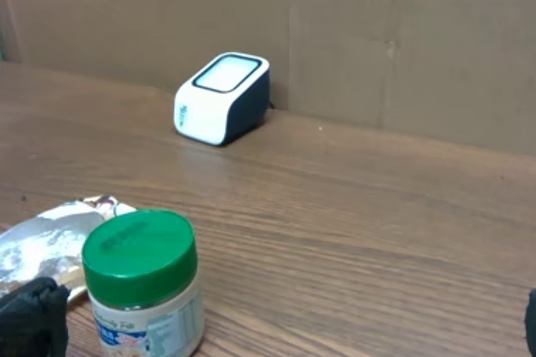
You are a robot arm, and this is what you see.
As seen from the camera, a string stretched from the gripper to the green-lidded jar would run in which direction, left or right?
left

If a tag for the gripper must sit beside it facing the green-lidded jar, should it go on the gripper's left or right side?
left

